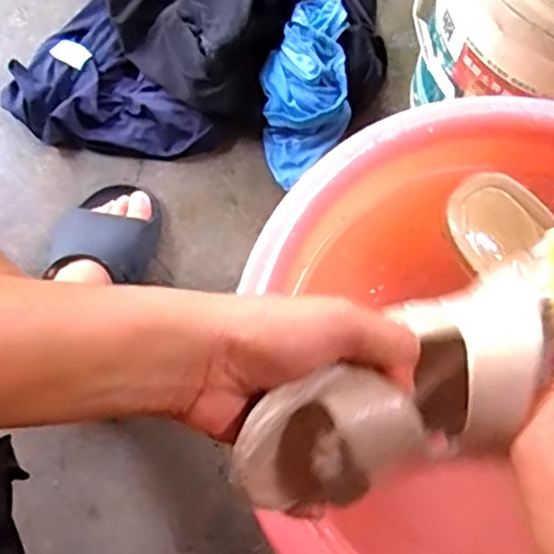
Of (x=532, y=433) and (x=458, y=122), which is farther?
(x=458, y=122)

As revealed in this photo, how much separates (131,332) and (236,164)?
63.3 cm

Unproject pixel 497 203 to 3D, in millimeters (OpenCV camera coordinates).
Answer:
(194, -65, 590)

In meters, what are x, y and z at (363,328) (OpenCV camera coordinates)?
(0.041, 0.024, 0.320)

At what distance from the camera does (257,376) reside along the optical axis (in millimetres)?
322

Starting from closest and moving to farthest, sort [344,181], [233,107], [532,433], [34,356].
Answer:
[34,356] < [532,433] < [344,181] < [233,107]

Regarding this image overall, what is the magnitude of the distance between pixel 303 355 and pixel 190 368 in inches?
2.09

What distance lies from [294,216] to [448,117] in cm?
15.8

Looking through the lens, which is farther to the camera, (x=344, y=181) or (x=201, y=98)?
(x=201, y=98)

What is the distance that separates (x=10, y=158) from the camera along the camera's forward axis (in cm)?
90.2

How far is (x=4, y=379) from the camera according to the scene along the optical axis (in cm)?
29.3

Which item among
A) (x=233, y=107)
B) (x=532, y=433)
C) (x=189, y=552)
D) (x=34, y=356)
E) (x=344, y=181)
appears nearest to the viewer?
(x=34, y=356)

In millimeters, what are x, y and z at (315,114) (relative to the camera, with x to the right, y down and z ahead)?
(50, -211, 874)

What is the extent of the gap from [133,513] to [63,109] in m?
0.51

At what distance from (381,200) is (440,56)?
260 mm

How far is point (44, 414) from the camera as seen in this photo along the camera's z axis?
31.0cm

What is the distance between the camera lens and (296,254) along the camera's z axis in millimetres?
546

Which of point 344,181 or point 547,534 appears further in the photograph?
point 344,181

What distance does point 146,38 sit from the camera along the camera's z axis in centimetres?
90.5

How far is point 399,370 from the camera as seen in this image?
0.33 m

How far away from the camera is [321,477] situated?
0.39 metres

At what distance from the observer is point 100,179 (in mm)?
898

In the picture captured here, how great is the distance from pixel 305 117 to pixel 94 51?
30.9 centimetres
